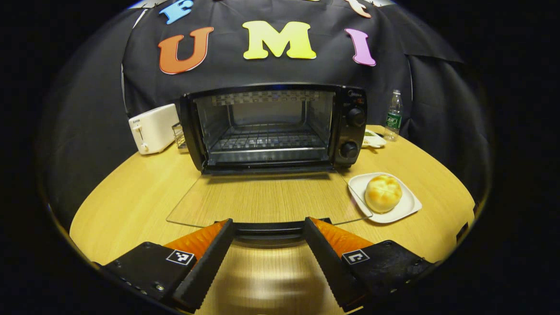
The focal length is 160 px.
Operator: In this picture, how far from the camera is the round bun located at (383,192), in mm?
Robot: Roughly 202 mm
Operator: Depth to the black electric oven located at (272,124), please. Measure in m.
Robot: Roughly 0.467 m
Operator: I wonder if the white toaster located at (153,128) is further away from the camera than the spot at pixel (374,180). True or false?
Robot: True
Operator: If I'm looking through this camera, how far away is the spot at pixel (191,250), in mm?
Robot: Roughly 74 mm
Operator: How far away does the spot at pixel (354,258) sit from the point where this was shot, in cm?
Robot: Roughly 6.3 cm
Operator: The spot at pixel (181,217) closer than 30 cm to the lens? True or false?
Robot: True
